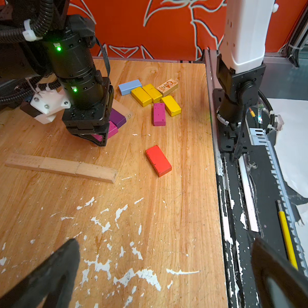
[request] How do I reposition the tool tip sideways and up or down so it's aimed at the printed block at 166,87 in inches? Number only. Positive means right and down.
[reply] (0.1, -0.5)
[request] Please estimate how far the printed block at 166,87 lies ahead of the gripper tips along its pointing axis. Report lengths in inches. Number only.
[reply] 17.2
